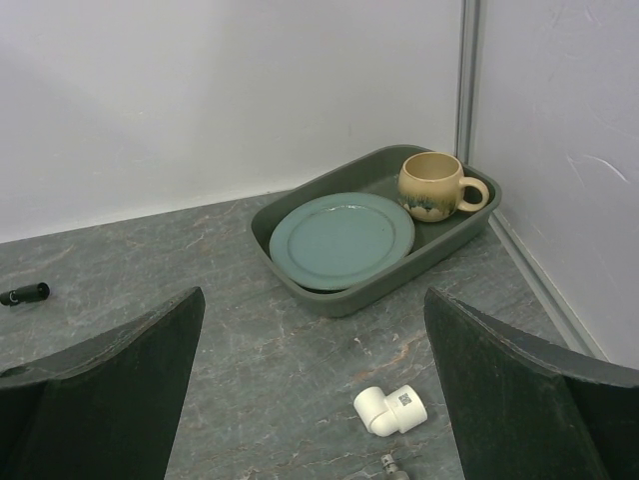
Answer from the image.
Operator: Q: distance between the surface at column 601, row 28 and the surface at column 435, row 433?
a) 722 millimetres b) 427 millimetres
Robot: b
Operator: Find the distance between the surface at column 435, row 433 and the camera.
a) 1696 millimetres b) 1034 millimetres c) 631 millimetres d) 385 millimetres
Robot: d
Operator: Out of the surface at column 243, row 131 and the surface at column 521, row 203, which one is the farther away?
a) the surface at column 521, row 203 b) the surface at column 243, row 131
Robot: b
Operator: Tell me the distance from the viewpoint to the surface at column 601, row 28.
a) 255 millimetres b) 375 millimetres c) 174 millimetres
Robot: b
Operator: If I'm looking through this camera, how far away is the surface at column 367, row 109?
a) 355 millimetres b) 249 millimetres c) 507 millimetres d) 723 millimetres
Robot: d
